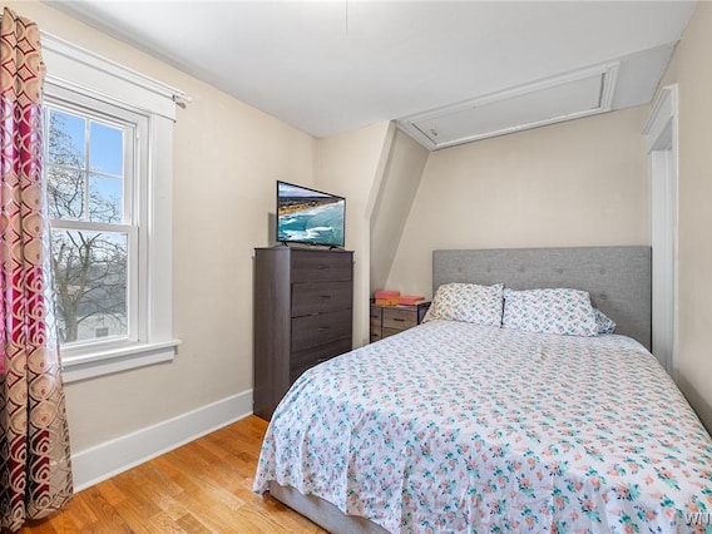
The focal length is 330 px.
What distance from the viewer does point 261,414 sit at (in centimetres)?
253

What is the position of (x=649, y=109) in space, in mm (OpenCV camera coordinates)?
(2151, -1150, 2431)

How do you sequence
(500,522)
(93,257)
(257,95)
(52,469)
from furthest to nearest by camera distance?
(257,95) > (93,257) > (52,469) > (500,522)

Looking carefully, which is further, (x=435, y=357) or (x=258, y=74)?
(x=258, y=74)

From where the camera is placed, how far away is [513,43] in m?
1.81

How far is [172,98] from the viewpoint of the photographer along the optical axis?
81.5 inches

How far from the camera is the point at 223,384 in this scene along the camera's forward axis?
2419 mm

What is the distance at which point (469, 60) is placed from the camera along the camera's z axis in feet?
6.47

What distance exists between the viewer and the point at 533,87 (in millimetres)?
2245

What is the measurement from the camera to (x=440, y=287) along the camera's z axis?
3064 millimetres

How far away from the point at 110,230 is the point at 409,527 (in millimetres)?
2047

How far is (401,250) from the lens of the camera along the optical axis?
3.62m

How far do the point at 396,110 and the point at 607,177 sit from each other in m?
1.75

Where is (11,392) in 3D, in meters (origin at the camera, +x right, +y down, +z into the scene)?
(-1.40, 0.51, 1.38)

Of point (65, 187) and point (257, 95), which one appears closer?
point (65, 187)

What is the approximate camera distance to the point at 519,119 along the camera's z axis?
2.73 metres

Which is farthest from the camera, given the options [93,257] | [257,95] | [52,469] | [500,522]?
[257,95]

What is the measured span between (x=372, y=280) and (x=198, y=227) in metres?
1.80

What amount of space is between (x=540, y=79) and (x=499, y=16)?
74 cm

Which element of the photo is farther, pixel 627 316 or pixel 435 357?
pixel 627 316

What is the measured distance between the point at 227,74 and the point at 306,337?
1.85 meters

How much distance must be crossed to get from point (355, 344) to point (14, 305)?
2244mm

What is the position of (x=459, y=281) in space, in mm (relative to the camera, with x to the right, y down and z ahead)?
(976, 137, 3147)
